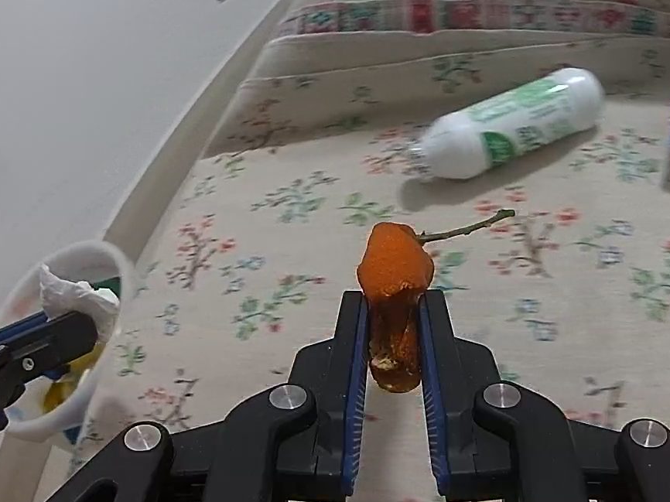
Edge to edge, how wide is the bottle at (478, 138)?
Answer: 3.5 centimeters.
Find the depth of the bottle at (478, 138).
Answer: 25.0 centimeters.
